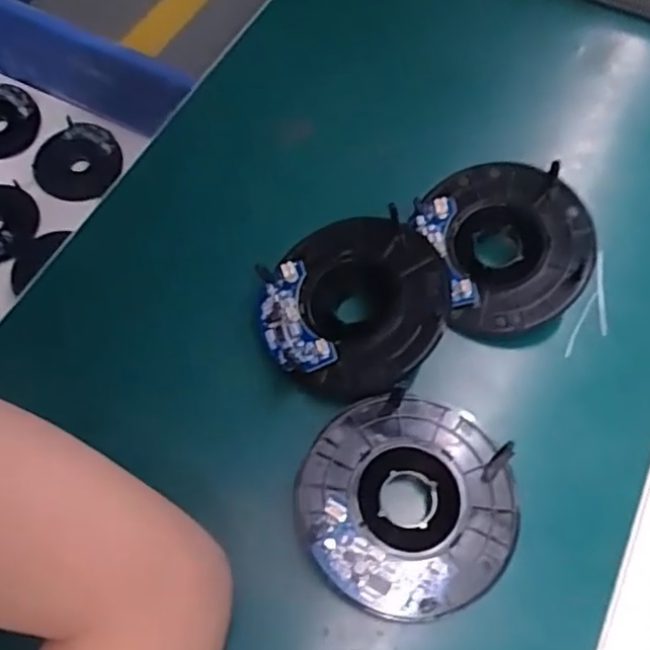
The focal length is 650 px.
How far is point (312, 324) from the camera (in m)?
0.335
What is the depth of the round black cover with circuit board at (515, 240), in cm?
36.4
